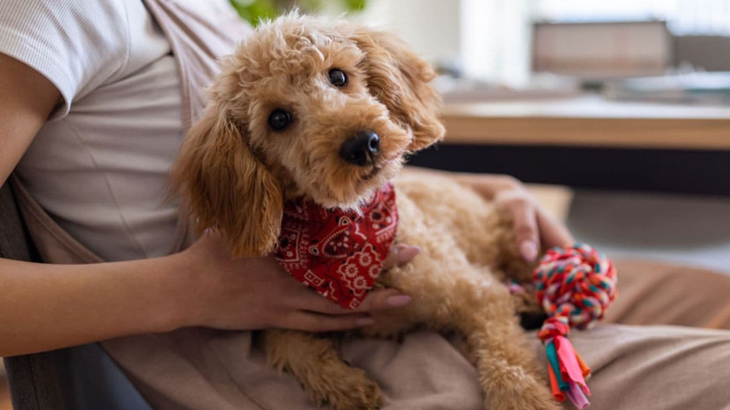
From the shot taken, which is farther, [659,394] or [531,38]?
[531,38]

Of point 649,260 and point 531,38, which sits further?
point 531,38

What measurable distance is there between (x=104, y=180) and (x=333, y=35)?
0.29 meters

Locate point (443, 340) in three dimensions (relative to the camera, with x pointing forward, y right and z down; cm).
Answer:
(77, 9, 15)

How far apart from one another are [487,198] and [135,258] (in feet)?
1.74

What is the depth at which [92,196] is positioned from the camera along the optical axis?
2.48 ft

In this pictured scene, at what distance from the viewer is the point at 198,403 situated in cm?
73

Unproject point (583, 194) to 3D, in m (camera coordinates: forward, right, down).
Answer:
(1.84, 0.58, -0.03)

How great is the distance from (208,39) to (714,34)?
156 cm

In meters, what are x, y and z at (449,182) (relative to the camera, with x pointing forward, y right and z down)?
(1.01, 0.12, -0.03)

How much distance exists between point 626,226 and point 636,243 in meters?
0.11

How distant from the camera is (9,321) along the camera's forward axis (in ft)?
2.18

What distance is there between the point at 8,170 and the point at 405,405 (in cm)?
43

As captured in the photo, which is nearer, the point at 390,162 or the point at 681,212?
the point at 390,162

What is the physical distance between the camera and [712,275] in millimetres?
1056

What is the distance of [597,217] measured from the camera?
5.60 feet

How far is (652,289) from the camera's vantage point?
102 centimetres

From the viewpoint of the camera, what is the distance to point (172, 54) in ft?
2.64

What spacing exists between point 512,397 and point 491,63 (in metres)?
2.62

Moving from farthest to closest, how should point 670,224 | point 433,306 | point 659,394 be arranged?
point 670,224
point 433,306
point 659,394

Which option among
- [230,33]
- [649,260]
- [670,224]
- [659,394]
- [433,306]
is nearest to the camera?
[659,394]

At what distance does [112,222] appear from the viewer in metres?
0.76

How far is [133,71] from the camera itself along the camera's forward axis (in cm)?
76
